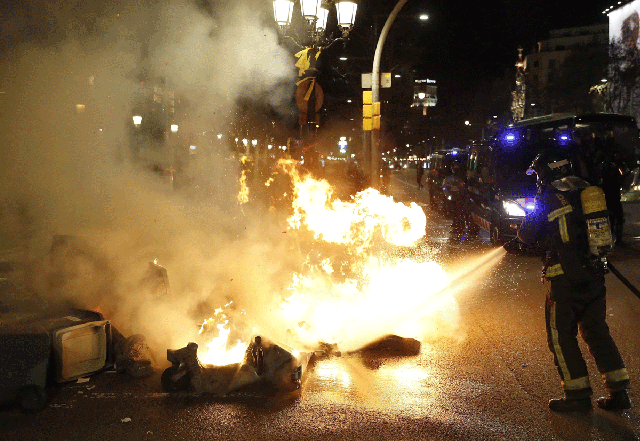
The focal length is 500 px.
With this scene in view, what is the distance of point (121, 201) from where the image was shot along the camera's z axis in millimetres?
6336

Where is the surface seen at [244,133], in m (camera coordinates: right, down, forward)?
(-1.66, -1.91, 10.91)

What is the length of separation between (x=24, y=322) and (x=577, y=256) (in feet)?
14.9

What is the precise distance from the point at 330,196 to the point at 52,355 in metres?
3.83

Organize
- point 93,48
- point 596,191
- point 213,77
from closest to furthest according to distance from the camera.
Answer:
point 596,191 < point 93,48 < point 213,77

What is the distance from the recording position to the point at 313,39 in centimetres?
846

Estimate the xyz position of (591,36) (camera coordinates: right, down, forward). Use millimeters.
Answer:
(38120, -25900, 69688)

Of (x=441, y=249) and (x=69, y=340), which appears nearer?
(x=69, y=340)

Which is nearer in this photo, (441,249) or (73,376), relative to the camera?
(73,376)

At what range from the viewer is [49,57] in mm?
5777

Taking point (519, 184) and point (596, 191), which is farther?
point (519, 184)

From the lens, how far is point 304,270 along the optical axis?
572cm

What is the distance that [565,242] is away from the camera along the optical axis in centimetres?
376

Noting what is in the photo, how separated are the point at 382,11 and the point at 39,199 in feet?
75.9

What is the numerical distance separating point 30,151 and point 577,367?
20.6 ft

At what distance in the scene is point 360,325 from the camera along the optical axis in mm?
5398

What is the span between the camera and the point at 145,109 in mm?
6723

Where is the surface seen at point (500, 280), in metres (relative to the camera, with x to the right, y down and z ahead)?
(2.95, 0.98, 8.10)

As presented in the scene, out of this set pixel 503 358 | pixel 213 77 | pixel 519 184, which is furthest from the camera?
pixel 519 184

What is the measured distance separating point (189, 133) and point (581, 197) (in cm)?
573

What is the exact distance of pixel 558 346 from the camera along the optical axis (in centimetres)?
377

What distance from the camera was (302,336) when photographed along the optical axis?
507 centimetres

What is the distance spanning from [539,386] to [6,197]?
6.26m
